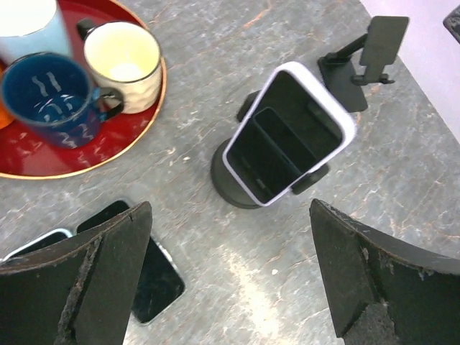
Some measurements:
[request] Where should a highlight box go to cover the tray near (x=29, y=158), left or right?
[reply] left
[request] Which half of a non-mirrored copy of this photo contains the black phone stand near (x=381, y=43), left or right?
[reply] right
